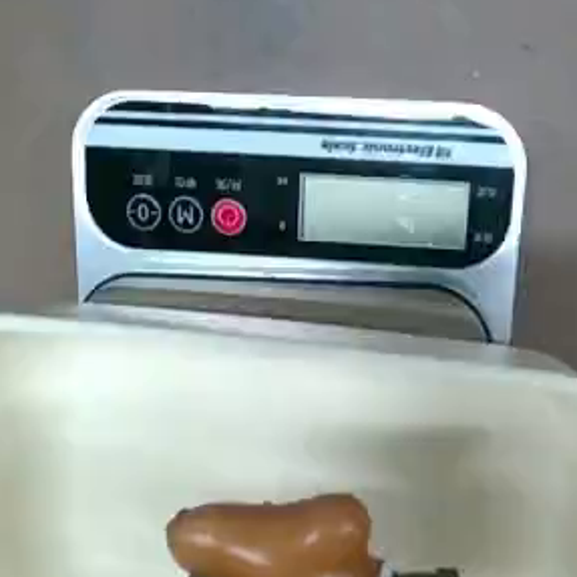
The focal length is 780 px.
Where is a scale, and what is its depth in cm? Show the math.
Pixel: (276, 208)
Edges: (75, 188), (519, 226)
Size in the image = sqrt((519 - 75)^2 + (226 - 188)^2) = 446 px
True size: about 14.6 cm
Depth = focal length * true size / size in the image = 780 * 14.6 / 446 = 25.5 cm
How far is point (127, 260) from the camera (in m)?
0.260
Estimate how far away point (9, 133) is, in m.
0.271
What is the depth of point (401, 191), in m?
0.248
